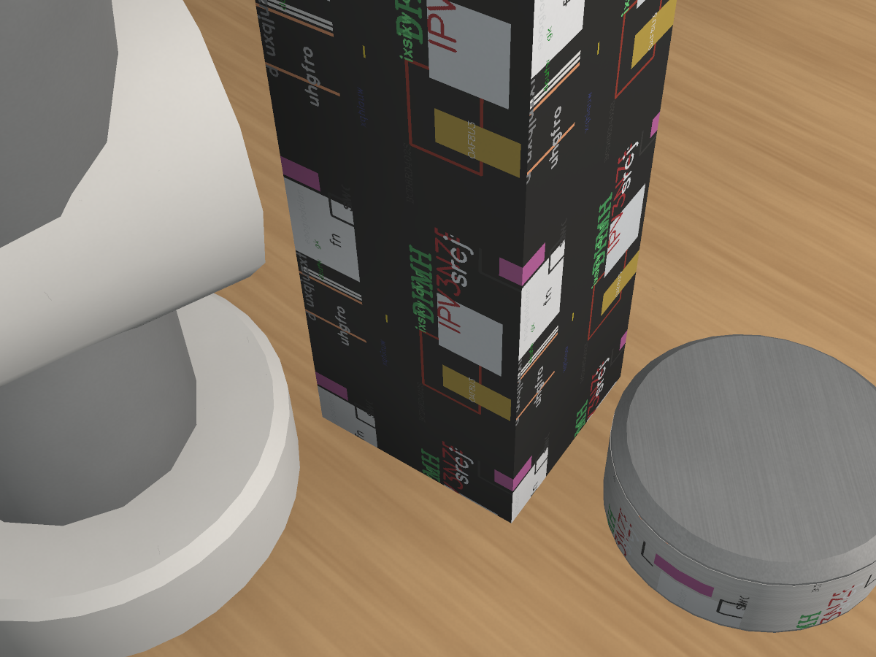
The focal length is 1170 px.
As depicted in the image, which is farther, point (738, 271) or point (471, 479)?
point (738, 271)

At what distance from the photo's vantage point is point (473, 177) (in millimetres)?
258

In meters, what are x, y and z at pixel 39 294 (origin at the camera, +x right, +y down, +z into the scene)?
(-0.082, -0.007, 0.241)

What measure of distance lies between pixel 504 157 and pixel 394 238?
0.168ft

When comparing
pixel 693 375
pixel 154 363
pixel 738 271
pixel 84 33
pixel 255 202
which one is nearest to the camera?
pixel 84 33

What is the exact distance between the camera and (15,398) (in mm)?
274

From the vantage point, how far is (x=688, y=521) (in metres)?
0.310

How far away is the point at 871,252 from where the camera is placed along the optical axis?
422 mm

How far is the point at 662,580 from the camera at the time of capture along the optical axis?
32.5 centimetres

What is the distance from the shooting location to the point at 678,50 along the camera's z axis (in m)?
0.504

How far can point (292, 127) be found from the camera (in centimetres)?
28.5

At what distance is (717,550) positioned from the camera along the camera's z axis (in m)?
0.305

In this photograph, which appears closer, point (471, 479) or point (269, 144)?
point (471, 479)

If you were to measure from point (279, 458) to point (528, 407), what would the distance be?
0.072 meters

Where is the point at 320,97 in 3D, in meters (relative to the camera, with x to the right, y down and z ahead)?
(-0.027, -0.053, 0.271)

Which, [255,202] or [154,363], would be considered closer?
[255,202]

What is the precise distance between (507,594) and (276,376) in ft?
0.304

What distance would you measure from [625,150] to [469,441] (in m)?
0.094

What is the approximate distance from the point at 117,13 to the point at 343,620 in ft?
0.584

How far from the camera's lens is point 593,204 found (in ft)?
0.953

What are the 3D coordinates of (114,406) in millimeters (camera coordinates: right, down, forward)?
(-81, 20, 293)

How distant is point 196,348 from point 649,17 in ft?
0.548

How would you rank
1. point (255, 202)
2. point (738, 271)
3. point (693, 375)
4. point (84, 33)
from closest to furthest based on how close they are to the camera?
point (84, 33)
point (255, 202)
point (693, 375)
point (738, 271)
